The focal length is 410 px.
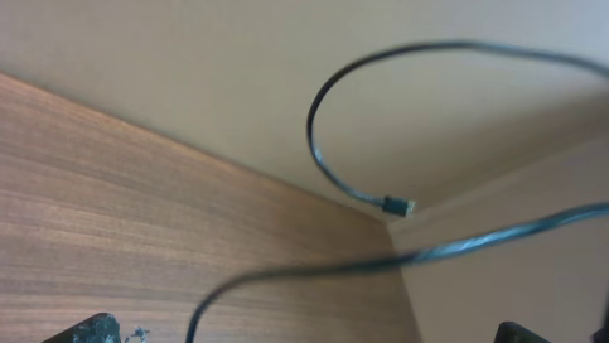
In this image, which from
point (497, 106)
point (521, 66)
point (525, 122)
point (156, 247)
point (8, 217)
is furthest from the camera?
point (525, 122)

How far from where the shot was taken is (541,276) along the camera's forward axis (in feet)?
2.699

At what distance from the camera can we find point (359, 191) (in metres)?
0.850

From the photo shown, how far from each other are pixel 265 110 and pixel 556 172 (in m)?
0.659

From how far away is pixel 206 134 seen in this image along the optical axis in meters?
0.600

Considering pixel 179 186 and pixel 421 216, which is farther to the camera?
pixel 421 216

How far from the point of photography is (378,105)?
2.028 ft

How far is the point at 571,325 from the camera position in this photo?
30.28 inches

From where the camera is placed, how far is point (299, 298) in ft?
2.119

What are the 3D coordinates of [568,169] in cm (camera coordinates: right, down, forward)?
(55.4, -0.4, 84.4)

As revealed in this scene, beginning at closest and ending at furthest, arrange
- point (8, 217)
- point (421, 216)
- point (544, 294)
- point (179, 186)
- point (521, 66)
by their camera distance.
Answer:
point (8, 217), point (179, 186), point (521, 66), point (544, 294), point (421, 216)

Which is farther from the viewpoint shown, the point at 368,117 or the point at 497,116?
the point at 497,116

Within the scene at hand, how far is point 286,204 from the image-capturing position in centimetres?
73.7

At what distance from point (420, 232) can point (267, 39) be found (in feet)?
2.272

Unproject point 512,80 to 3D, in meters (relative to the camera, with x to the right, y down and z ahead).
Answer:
(0.320, -0.140, 0.626)

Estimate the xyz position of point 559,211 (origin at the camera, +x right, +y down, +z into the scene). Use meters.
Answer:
(0.532, 0.083, 0.834)

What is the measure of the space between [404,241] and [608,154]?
1.543 ft

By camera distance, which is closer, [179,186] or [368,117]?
[179,186]

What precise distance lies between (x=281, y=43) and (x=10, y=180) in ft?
1.020

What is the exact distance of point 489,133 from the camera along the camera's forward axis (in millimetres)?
753

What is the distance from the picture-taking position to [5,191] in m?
0.381

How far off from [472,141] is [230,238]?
487 millimetres

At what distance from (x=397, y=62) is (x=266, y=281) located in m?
0.361
